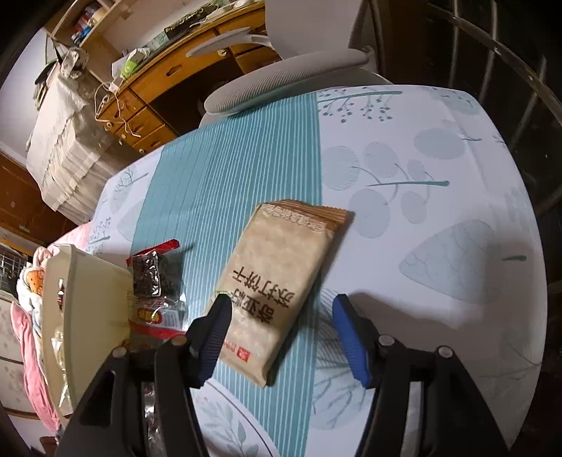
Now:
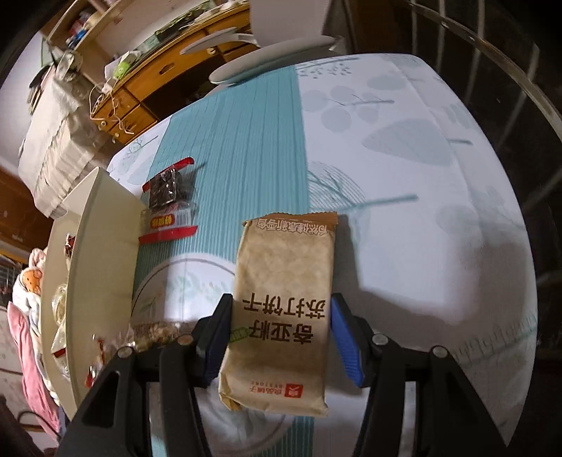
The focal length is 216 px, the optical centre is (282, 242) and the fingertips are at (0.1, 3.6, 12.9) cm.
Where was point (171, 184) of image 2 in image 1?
[154, 275]
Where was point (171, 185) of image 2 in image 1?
[154, 276]
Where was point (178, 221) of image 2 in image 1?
[165, 321]
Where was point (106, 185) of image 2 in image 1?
[85, 263]
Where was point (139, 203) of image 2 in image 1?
[125, 277]
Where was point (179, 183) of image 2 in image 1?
[163, 271]
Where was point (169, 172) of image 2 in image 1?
[151, 257]
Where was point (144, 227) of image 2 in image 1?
[132, 312]
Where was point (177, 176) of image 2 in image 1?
[161, 262]
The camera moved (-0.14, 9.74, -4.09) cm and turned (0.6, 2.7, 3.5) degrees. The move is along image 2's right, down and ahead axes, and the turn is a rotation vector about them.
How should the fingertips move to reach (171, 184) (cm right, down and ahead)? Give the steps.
Match in image 1: (154, 275)
Lens distortion: too large to triangulate
Estimated depth ~ 20.0 cm
Right of the camera ~ -11.6 cm
Down from the camera ~ -6.1 cm
From the fingertips = (right, down, depth) - fingertips = (-11.6, -6.1, 20.0) - (0.1, 3.6, 12.9) = (-11.7, -9.7, 7.1) cm
Between the fingers? no
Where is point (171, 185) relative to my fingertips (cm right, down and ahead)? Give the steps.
Match in image 1: (154, 276)
Lens distortion: too large to triangulate
Estimated depth ~ 20.0 cm
Right of the camera ~ -11.6 cm
Down from the camera ~ -6.0 cm
From the fingertips = (right, down, depth) - fingertips = (-11.6, -6.0, 20.0) - (0.1, 3.6, 12.9) = (-11.7, -9.6, 7.1) cm
Between the fingers? no
